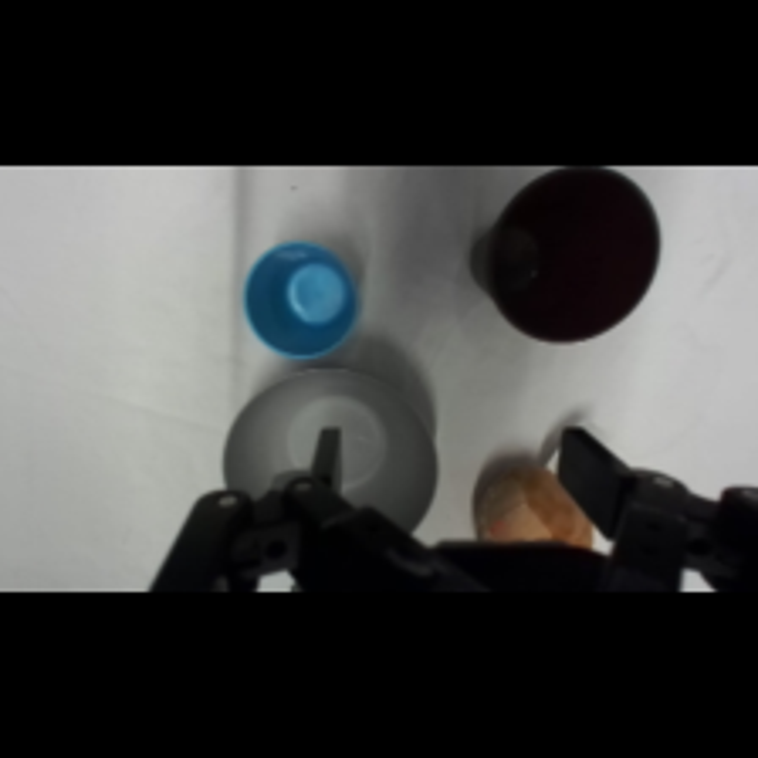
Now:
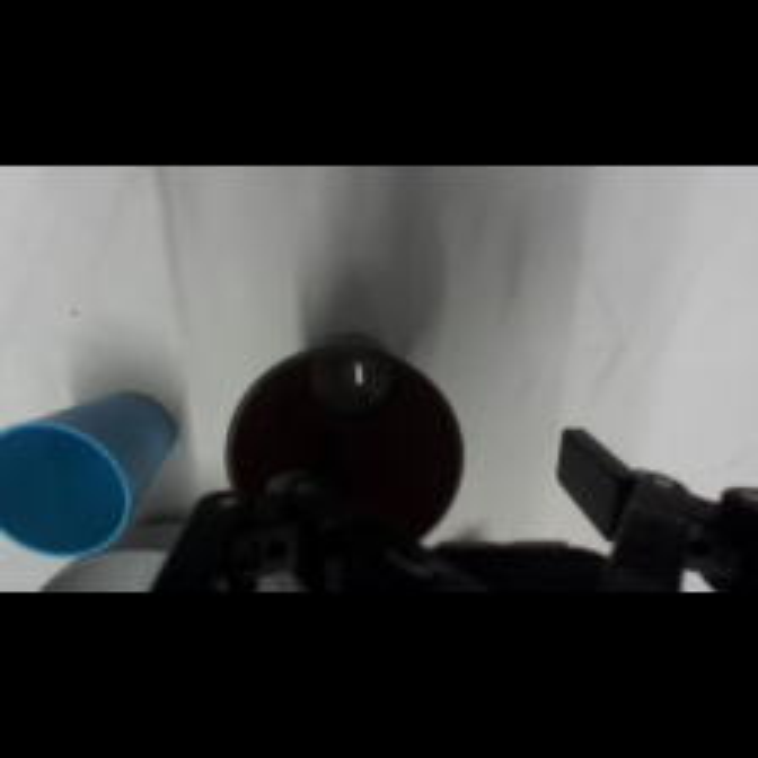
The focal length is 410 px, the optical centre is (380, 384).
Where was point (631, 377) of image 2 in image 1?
[728, 286]
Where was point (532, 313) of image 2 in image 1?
hidden
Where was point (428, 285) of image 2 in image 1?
hidden
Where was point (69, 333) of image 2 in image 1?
[283, 205]
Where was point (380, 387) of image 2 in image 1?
[531, 267]
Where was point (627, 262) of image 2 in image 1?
[739, 186]
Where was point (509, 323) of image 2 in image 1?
hidden
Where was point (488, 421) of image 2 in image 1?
hidden
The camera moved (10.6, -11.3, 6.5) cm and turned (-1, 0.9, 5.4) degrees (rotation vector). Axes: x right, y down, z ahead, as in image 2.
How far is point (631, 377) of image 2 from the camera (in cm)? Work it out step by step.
Match in image 1: (728, 286)
Lens distortion: small
Without the rotation = (728, 286) rotated by (1, -0.9, -5.4) degrees = (708, 248)
Disparity in y = 248 − 377 = -129 px
Pixels from centre = 248 − 384 = -136 px
Depth = (focal length × move down − pixels from centre × move ahead) ÷ disparity = (410 × (-11.3) − (-136) × 6.5) ÷ (-129) = (-4633 − (-884)) ÷ (-129) = -3749 ÷ (-129) = 29.1 cm
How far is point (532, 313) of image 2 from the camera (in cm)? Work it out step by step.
Match in image 1: hidden, so can't triangulate
Depth by eye ≈ 27.4 cm
